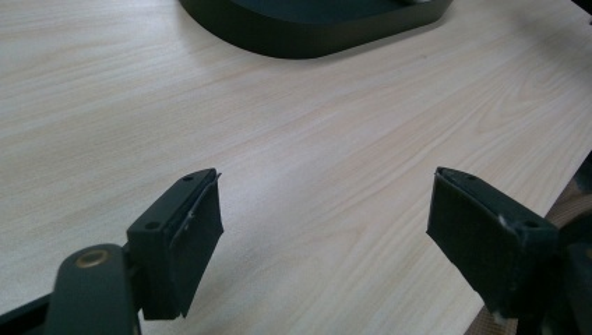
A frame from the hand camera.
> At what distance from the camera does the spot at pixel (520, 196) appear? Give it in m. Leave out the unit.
0.21
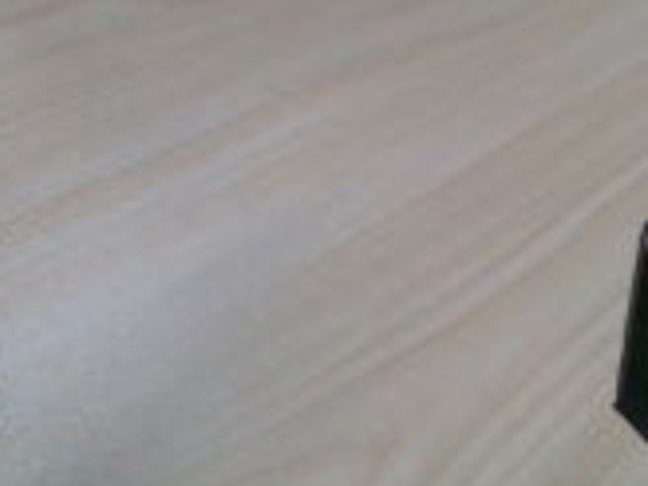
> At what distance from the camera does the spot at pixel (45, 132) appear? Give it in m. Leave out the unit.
0.17
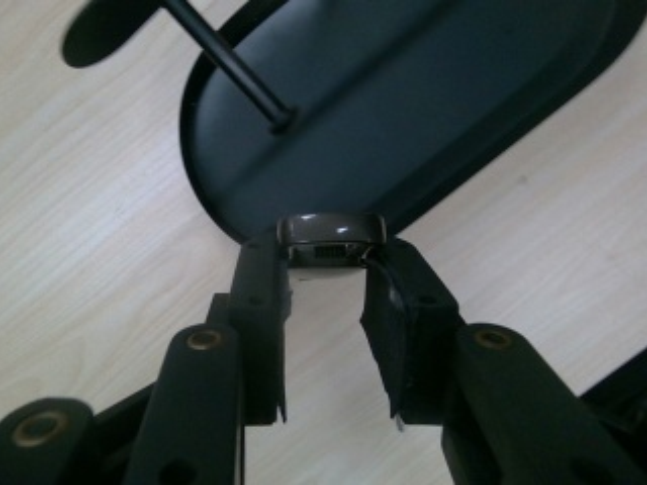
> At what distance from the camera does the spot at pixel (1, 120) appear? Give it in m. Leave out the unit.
0.25
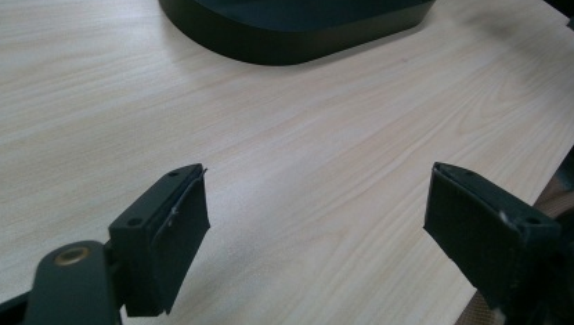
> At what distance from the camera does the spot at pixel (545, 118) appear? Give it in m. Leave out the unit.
0.28
